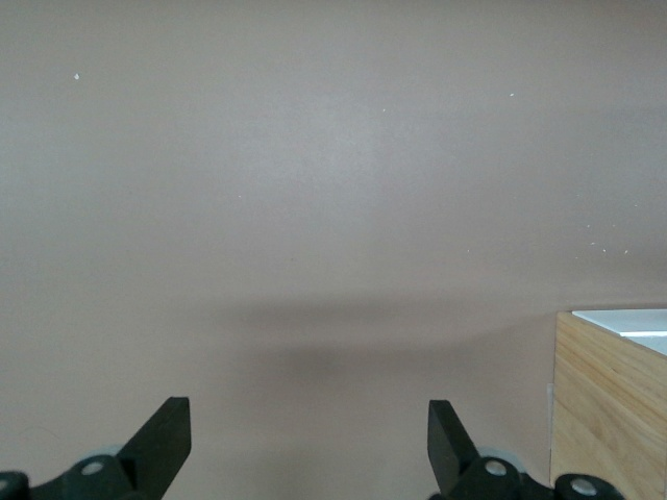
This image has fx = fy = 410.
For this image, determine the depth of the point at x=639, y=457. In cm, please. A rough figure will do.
40

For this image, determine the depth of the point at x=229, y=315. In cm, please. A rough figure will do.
55

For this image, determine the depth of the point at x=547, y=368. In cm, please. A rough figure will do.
56

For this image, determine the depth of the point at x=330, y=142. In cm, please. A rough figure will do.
52

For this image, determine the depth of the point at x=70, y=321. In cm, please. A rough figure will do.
56

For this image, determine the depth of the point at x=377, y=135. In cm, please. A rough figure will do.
52

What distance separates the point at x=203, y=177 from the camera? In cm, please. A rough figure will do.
53

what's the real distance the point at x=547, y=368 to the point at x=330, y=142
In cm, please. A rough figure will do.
43

